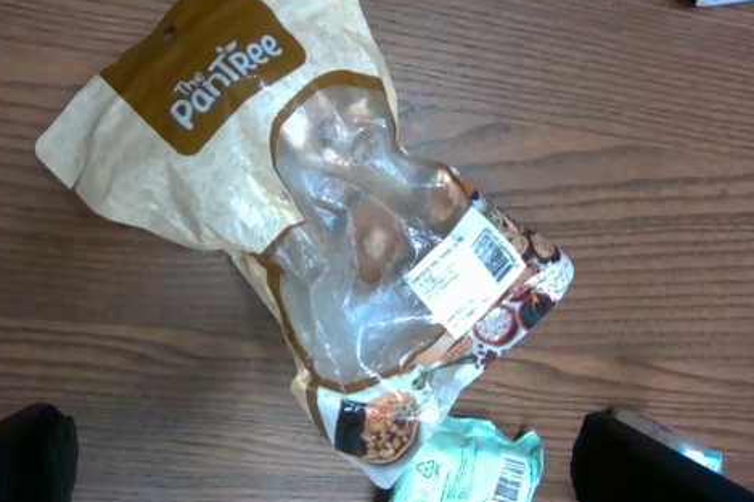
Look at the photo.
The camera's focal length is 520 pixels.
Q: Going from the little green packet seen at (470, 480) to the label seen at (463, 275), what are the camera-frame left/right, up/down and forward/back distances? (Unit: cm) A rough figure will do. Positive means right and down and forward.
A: -1, -10, -3
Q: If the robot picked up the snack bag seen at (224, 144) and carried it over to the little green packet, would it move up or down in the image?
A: down
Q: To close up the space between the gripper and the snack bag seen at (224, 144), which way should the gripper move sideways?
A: left
